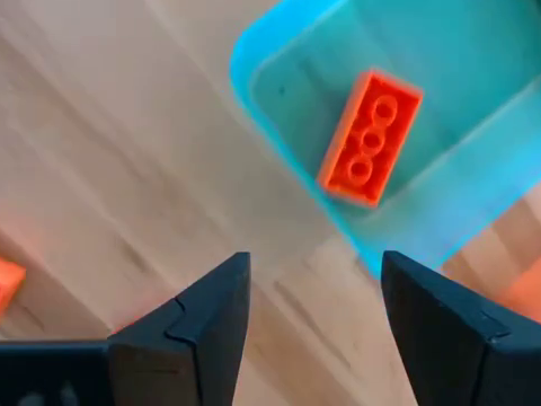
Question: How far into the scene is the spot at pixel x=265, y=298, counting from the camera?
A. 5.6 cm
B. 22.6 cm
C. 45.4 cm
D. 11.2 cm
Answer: B

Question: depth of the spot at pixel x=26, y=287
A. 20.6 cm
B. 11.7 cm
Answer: A

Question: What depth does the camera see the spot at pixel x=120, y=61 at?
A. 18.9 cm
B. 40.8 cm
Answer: A

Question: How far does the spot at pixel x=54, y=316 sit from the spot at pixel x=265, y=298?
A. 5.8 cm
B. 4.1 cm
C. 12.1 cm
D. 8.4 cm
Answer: C

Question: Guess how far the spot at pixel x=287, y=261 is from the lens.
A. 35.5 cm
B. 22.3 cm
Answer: B

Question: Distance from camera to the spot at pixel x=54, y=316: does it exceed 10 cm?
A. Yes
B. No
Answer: A

